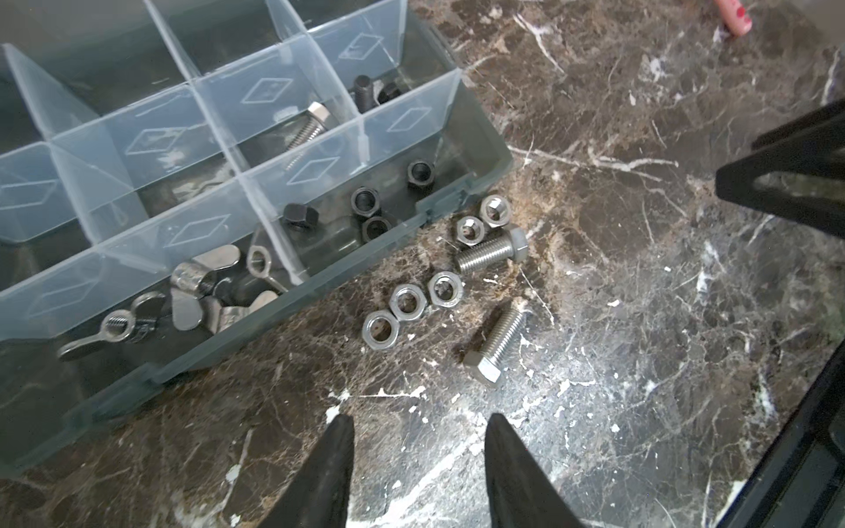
### in the frame, does the shiny silver hex-head bolt at column 496, row 348 sit left or right of the grey plastic organiser box at column 251, row 325?
right

### Would the fingertips go beyond being level with the grey plastic organiser box at column 251, row 325 if the gripper moved 3cm the way it points? Yes or no?
no

